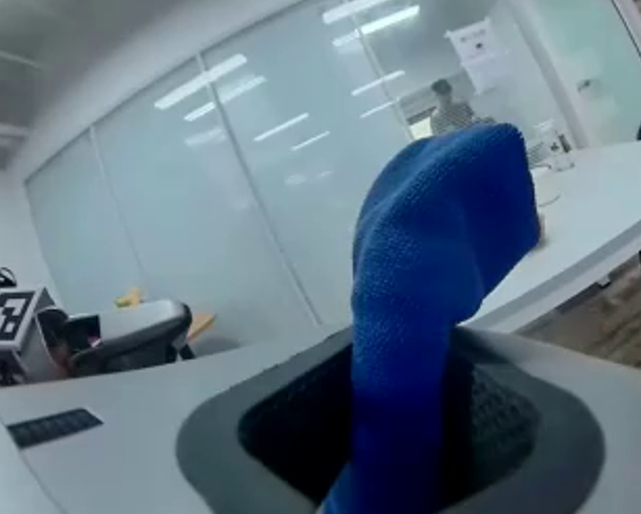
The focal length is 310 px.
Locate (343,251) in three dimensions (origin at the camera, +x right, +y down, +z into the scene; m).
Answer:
(0.141, -0.030, 2.018)

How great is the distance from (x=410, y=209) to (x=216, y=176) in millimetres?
2142

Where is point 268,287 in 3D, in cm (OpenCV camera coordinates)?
(-34.0, 20.0, 216.2)

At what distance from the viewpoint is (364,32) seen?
63.94 inches

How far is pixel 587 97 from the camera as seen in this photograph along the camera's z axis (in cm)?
149.4

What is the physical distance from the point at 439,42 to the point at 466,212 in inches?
81.75

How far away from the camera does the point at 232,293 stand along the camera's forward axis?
2.22 meters

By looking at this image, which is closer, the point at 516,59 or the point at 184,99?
the point at 516,59

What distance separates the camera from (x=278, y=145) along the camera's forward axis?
1913 millimetres

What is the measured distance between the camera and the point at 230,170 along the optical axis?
201.0 cm

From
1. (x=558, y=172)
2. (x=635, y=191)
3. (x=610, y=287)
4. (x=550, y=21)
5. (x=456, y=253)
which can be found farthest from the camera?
(x=550, y=21)

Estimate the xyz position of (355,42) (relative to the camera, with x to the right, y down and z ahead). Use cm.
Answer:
(17.1, -130.7, 165.2)

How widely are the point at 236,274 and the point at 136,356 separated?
194.8 centimetres

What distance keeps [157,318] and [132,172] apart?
2320mm

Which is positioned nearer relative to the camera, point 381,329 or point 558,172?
point 381,329

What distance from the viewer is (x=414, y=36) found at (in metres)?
1.57

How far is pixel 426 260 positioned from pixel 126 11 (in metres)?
2.95

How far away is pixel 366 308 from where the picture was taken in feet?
0.28

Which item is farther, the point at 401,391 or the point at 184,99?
the point at 184,99

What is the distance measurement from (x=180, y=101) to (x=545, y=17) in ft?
8.73

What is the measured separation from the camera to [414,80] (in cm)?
165.5

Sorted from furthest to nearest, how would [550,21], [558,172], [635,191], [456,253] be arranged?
[550,21]
[558,172]
[635,191]
[456,253]

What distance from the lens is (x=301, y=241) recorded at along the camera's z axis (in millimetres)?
2045
